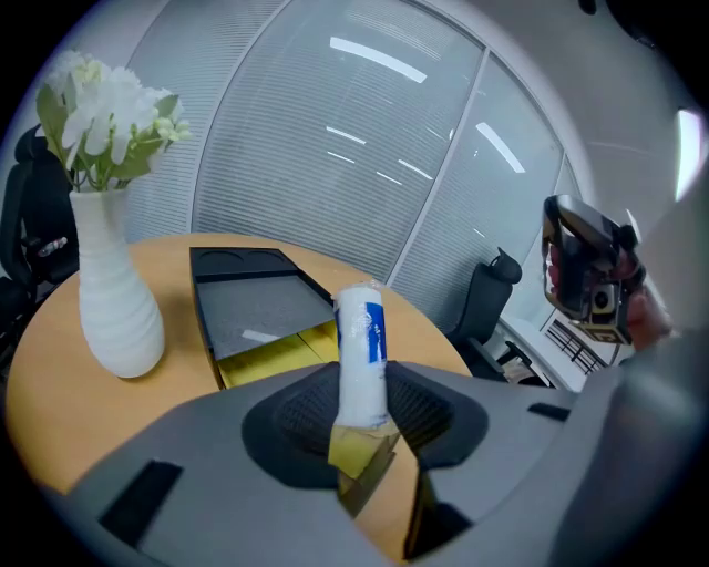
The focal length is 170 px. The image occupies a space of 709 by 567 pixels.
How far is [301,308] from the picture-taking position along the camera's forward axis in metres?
0.262

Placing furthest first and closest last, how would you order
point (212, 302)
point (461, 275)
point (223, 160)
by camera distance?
point (461, 275)
point (223, 160)
point (212, 302)

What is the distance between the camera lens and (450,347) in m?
0.442

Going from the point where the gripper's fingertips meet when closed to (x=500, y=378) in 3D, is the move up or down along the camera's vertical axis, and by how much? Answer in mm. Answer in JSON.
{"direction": "down", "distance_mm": 370}

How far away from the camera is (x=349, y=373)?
9.5 centimetres

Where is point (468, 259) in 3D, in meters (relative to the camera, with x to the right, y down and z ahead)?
(0.724, -0.146, 0.961)

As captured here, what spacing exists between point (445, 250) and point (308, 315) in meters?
0.918

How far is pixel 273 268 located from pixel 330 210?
0.521 m

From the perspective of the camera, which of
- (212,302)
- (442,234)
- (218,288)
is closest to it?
(212,302)

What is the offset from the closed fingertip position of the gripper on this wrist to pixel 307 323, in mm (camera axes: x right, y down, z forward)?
(-80, 8, 127)

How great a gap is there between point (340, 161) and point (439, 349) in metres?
0.801

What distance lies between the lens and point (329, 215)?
740 mm

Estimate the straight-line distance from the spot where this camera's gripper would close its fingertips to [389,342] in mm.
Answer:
279

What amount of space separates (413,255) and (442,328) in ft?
2.364

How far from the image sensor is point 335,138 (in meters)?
0.581

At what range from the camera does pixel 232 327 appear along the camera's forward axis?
173mm

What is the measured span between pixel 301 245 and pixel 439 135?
34.40 inches

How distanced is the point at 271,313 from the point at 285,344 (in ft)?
0.200

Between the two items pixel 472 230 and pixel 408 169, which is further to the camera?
pixel 472 230

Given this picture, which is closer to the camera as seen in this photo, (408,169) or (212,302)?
(212,302)

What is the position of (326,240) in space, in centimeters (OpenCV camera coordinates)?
(-14.6, -20.2, 79.6)

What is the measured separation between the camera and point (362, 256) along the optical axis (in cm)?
86.4

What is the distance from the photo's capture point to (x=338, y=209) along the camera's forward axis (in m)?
0.734

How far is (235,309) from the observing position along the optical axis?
0.199m

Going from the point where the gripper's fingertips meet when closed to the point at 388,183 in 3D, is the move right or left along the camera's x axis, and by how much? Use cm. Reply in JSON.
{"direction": "right", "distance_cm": 14.1}

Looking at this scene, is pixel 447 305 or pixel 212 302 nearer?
pixel 212 302

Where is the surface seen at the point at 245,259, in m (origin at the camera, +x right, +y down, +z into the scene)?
(-0.218, -0.044, 0.293)
